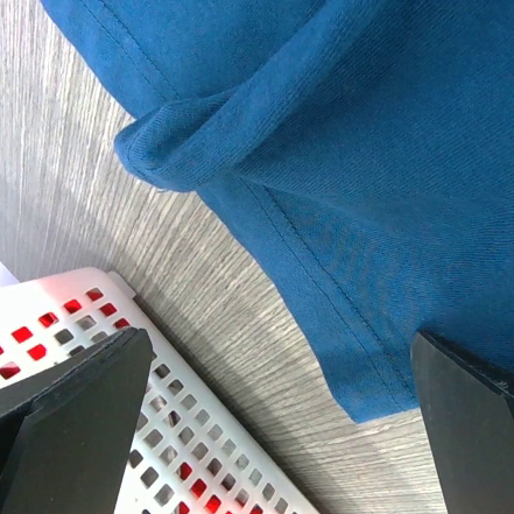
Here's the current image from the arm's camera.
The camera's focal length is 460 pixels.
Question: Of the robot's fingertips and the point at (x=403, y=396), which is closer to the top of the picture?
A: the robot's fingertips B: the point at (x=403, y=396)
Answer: A

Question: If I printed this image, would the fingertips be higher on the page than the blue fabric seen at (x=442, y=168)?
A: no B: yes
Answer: A

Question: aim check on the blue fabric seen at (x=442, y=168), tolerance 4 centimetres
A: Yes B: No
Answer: B

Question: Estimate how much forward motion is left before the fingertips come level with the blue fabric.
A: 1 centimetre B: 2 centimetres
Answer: A

